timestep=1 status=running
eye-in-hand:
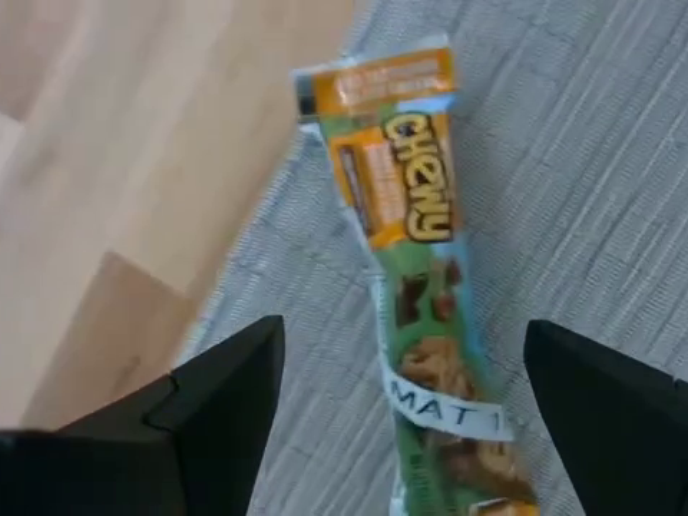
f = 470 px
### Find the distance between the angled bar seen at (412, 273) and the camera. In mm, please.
about 121 mm

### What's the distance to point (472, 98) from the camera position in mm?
about 137 mm

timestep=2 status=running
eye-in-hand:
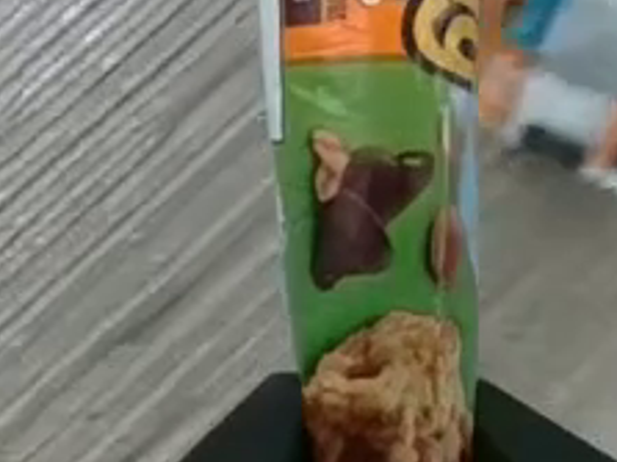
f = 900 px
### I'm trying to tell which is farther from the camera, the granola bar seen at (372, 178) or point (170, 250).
point (170, 250)

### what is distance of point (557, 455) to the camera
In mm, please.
about 82 mm

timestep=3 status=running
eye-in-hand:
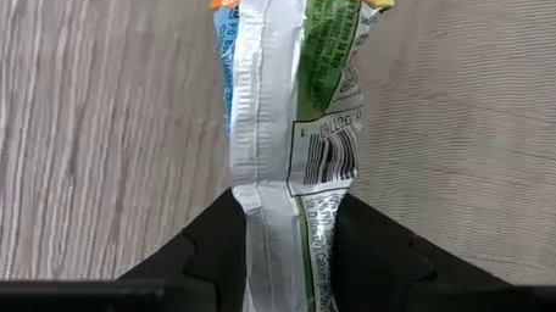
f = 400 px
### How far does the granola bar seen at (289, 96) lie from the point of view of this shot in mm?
about 86 mm

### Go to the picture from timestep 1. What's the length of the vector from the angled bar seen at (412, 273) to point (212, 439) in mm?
about 67 mm

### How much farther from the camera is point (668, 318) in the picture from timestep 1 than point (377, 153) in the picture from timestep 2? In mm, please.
39 mm

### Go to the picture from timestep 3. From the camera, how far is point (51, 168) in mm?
about 130 mm

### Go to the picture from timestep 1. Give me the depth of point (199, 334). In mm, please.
about 161 mm

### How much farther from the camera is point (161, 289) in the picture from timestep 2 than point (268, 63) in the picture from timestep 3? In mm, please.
55 mm

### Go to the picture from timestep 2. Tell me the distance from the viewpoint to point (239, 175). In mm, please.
about 141 mm

